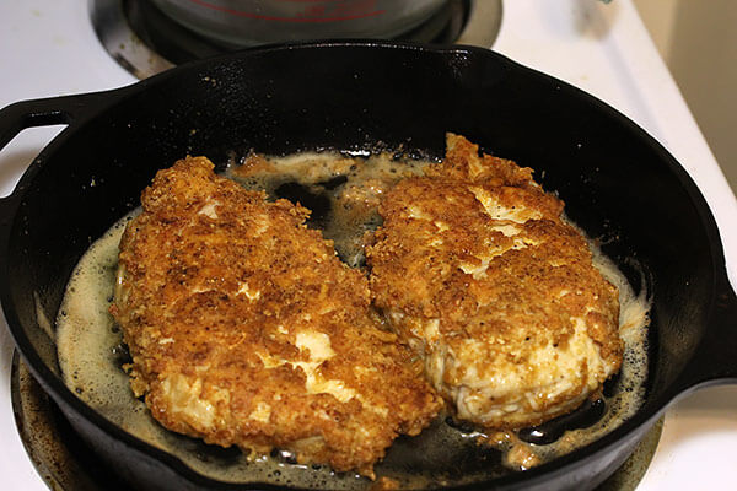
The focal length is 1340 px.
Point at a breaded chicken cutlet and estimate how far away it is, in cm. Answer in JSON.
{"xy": [258, 327], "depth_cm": 54.1}
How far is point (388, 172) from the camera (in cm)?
66.6
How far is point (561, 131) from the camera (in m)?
0.638
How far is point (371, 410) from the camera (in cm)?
52.6
